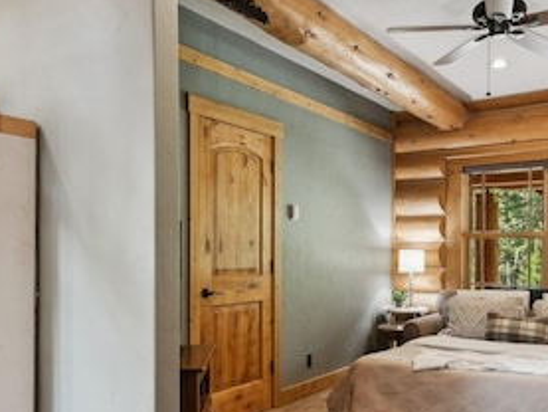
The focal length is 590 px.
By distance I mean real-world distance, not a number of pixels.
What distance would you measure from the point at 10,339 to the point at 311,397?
2.98 meters

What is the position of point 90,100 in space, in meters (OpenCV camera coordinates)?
(-0.71, -0.41, 2.41)

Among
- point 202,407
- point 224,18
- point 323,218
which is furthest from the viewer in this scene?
point 323,218

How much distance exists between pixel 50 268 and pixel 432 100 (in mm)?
3790

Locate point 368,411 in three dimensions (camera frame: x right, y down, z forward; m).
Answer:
(0.62, 1.33, 3.66)

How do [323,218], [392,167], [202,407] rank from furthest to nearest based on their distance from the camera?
[392,167]
[323,218]
[202,407]

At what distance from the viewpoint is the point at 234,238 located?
4.28m

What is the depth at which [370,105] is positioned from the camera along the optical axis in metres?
6.07

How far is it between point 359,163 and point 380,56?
1.60 meters

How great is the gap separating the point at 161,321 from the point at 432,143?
4.70m

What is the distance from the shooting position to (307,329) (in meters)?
4.97

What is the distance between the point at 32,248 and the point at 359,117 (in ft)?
12.9

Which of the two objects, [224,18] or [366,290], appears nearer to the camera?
[224,18]

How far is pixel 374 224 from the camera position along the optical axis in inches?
237

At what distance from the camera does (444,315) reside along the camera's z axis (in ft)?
17.0

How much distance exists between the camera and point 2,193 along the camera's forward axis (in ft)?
8.09

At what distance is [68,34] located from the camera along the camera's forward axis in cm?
251

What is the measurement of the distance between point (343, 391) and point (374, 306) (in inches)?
86.7

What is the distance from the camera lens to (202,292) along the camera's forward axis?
13.0 feet

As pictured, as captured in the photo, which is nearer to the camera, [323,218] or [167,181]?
[167,181]

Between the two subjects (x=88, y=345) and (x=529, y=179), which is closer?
(x=88, y=345)

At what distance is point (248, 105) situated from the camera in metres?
4.49

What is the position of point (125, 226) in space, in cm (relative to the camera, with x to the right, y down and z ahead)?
(-55, 8, 226)
